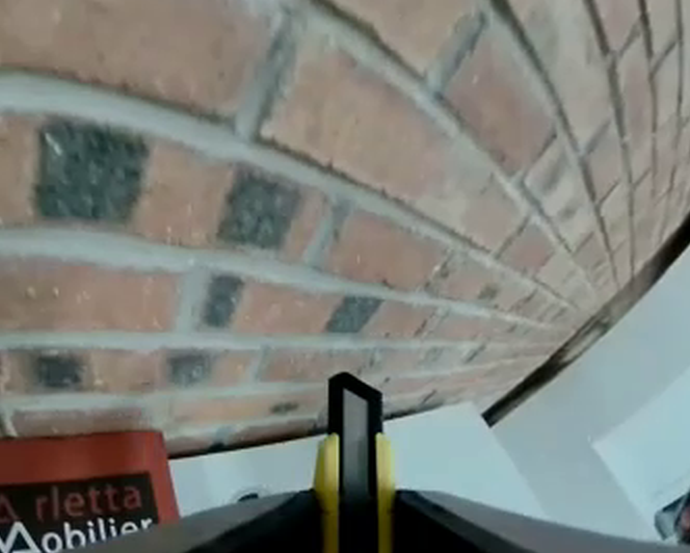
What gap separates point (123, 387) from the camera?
0.578 feet

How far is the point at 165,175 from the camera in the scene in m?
0.121

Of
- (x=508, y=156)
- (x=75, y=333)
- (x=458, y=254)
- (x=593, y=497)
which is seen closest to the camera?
(x=75, y=333)

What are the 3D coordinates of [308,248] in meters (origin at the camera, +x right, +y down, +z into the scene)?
(-0.021, -0.016, 0.183)

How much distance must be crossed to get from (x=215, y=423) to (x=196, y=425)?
18mm

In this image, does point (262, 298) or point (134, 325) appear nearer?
point (134, 325)

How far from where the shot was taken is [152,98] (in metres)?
0.102

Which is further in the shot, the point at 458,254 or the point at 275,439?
the point at 275,439

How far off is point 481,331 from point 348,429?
1.179 ft

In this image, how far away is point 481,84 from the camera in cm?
15.7

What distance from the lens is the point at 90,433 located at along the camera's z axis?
0.596 feet

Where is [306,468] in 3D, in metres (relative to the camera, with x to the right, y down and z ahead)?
(-0.043, 0.203, 0.292)

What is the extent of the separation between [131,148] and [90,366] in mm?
130

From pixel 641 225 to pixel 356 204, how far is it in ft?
2.027

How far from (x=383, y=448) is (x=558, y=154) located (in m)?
0.261

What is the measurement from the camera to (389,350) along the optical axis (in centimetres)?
31.3

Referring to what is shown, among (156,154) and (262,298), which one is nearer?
(156,154)

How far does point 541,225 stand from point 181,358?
33.7cm

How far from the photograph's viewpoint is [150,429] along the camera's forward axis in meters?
0.214

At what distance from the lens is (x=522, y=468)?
33.10 inches

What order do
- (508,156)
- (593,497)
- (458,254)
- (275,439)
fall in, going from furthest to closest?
(593,497) → (275,439) → (458,254) → (508,156)

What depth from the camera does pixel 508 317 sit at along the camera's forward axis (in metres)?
0.422

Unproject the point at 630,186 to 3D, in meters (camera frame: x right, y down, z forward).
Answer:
(0.368, -0.139, 0.329)
